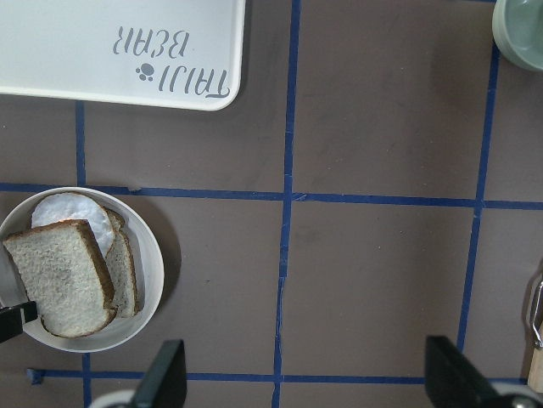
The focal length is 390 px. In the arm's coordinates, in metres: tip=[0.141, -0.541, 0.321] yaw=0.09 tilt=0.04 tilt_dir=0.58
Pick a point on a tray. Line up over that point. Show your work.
Tray: pixel (157, 53)
Where the gripper would land: (274, 227)
Error right in the image ≈ -0.127 m
Error up in the image ≈ 0.203 m
Image right, in the arm's axes = (cos(yaw), sin(yaw)) = (cos(0.09), sin(0.09)) = (0.996, 0.090)
Image up, in the arm's axes = (-sin(yaw), cos(yaw)) = (-0.090, 0.996)
Move = error right × image right + error up × image up = -0.127 × (0.996, 0.090) + 0.203 × (-0.090, 0.996) = (-0.145, 0.191) m
Target = tip + move = (0.141, -0.541) + (-0.145, 0.191) = (-0.004, -0.350) m
Length of the move = √((-0.145)² + 0.191²) = 0.240 m
Lined up to begin with (within 0.02 m)? 0.240 ≥ 0.02, so no
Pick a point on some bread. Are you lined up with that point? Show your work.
Bread: pixel (59, 261)
Where the gripper would land: (274, 227)
Error right in the image ≈ -0.240 m
Error up in the image ≈ -0.025 m
Image right, in the arm's axes = (cos(yaw), sin(yaw)) = (cos(0.09), sin(0.09)) = (0.996, 0.090)
Image up, in the arm's axes = (-sin(yaw), cos(yaw)) = (-0.090, 0.996)
Move = error right × image right + error up × image up = -0.240 × (0.996, 0.090) + (-0.025) × (-0.090, 0.996) = (-0.237, -0.046) m
Target = tip + move = (0.141, -0.541) + (-0.237, -0.046) = (-0.096, -0.587) m
Length of the move = √((-0.237)² + (-0.046)²) = 0.241 m
Lined up (within 0.02 m)? 0.241 ≥ 0.02, so no
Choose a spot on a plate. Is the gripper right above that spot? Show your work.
Plate: pixel (120, 331)
Where the gripper would land: (274, 227)
Error right in the image ≈ -0.195 m
Error up in the image ≈ -0.125 m
Image right, in the arm's axes = (cos(yaw), sin(yaw)) = (cos(0.09), sin(0.09)) = (0.996, 0.090)
Image up, in the arm's axes = (-sin(yaw), cos(yaw)) = (-0.090, 0.996)
Move = error right × image right + error up × image up = -0.195 × (0.996, 0.090) + (-0.125) × (-0.090, 0.996) = (-0.183, -0.142) m
Target = tip + move = (0.141, -0.541) + (-0.183, -0.142) = (-0.042, -0.683) m
Length of the move = √((-0.183)² + (-0.142)²) = 0.232 m
Lined up (within 0.02 m)? 0.232 ≥ 0.02, so no
